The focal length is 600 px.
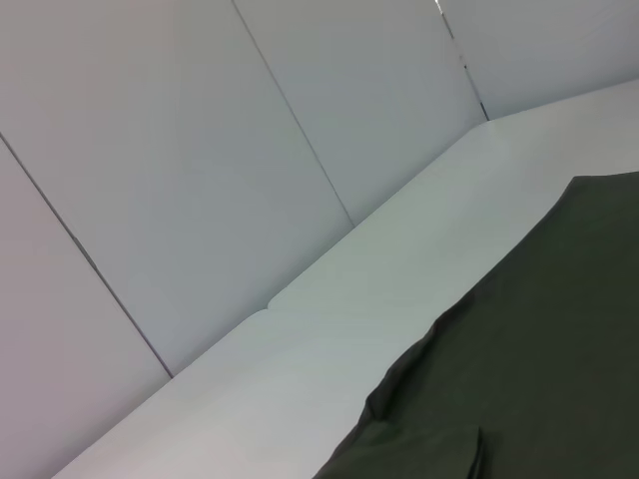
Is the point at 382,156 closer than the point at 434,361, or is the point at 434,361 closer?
the point at 434,361

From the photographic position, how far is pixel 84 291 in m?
0.78

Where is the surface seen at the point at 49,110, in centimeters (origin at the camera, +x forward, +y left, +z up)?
(75.8, 34.2, 16.4)

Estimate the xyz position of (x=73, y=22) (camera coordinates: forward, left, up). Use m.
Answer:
(0.775, 0.319, 0.279)

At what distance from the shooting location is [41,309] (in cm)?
74.6

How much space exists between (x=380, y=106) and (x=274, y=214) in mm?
291

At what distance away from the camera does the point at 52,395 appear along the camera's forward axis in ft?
2.46

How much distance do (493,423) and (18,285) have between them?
22.94 inches

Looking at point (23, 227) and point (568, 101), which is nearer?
point (23, 227)

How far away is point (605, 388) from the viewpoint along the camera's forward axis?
15.30 inches

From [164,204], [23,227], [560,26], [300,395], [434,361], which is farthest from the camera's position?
[560,26]

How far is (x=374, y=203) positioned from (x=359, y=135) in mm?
121

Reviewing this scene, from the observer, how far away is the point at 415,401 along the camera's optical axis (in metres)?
0.47

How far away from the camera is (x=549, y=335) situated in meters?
0.47

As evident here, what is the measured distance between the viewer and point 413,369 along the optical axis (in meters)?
0.52

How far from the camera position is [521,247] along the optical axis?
0.62m

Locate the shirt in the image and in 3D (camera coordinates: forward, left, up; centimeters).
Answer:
(559, 330), at (46.6, -18.0, -6.8)

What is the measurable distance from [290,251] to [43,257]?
1.180 feet
